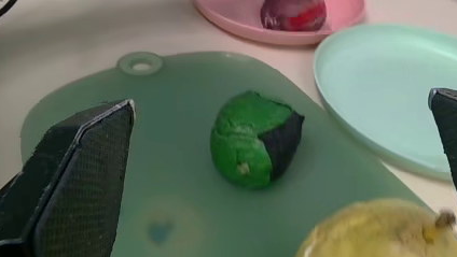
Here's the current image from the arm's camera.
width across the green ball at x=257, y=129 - 51 millimeters
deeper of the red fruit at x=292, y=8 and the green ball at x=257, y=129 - the red fruit
